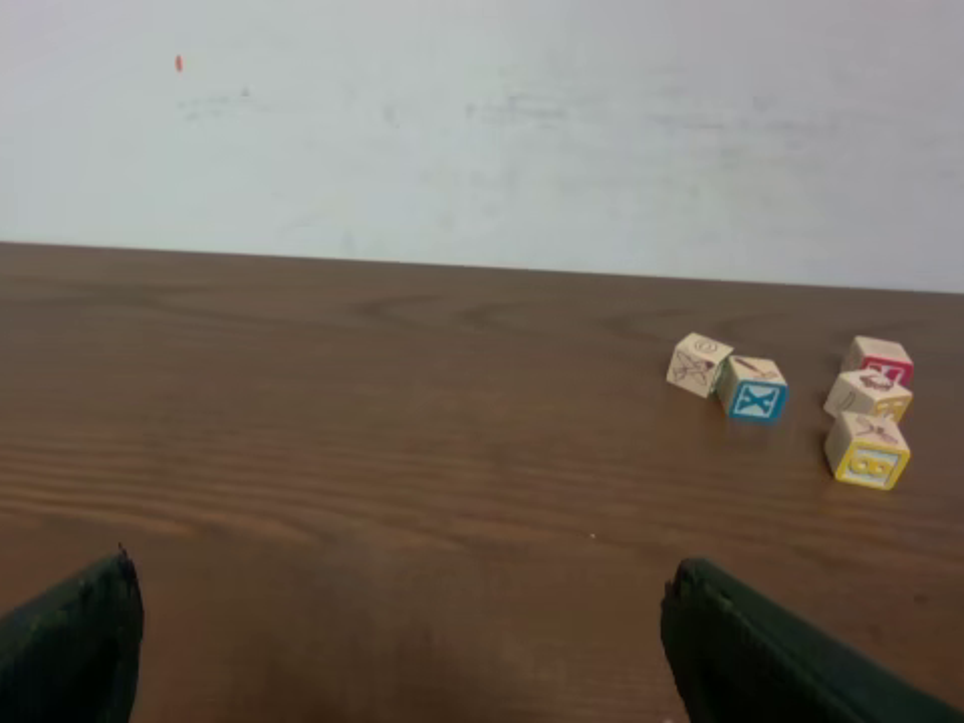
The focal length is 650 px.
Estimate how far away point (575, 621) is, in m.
0.281
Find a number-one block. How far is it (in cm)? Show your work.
Pixel: (754, 384)
Edges: (748, 418), (757, 359)
Size in pixels = √((757 − 748)² + (418 − 359)²) = 60 px
Physical size ≈ 3.9 cm
Depth = focal length × physical size ÷ size in pixels = 650 × 3.9 ÷ 60 = 42.2 cm
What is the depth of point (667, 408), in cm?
41.9
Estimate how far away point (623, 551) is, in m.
0.315
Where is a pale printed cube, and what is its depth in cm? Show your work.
Pixel: (866, 448)
Edges: (860, 485), (874, 416)
Size in pixels = √((874 − 860)² + (485 − 416)²) = 70 px
Physical size ≈ 3.9 cm
Depth = focal length × physical size ÷ size in pixels = 650 × 3.9 ÷ 70 = 36.2 cm
